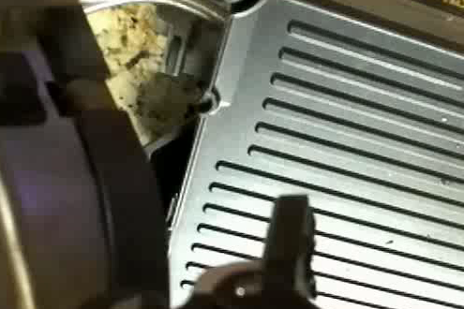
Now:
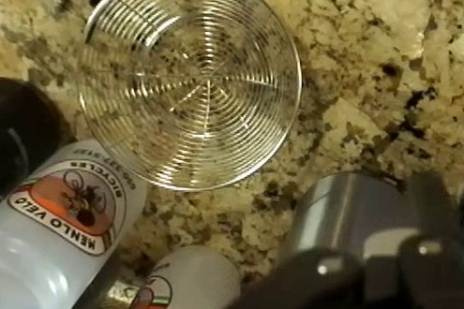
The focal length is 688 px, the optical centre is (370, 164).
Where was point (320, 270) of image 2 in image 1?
on the gripper
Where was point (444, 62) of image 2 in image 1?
out of view
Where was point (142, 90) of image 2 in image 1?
out of view
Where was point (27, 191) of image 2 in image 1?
out of view
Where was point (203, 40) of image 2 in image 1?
out of view
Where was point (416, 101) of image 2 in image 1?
out of view
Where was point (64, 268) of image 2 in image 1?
out of view
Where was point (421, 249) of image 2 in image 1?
on the gripper
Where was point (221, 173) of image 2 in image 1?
out of view
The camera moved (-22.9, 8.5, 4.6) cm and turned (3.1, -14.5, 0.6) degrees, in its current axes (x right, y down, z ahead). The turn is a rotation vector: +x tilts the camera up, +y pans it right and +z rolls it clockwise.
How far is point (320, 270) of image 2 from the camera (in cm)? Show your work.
In image 1: it moves with the camera, so can't triangulate
Estimated depth ≈ 11.7 cm
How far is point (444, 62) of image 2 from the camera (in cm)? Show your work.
In image 1: out of view, so can't triangulate
Estimated depth ≈ 44.8 cm
